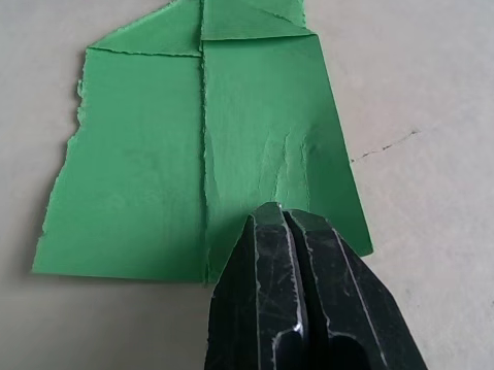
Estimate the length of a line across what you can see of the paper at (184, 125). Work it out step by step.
Actual size ~ 7.9 cm
Edge pixels: (67, 155), (330, 90)
Size in the image = sqrt((330 - 67)**2 + (155 - 90)**2) = 271 px
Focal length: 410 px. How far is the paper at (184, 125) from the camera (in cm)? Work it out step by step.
Depth = focal length * actual size / size in the image = 410 * 7.9 / 271 = 12.0 cm
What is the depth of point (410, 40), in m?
0.136
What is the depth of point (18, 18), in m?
0.137
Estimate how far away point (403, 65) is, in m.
0.130
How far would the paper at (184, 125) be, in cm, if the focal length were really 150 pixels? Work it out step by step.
Depth = focal length * actual size / size in the image = 150 * 7.9 / 271 = 4.4 cm
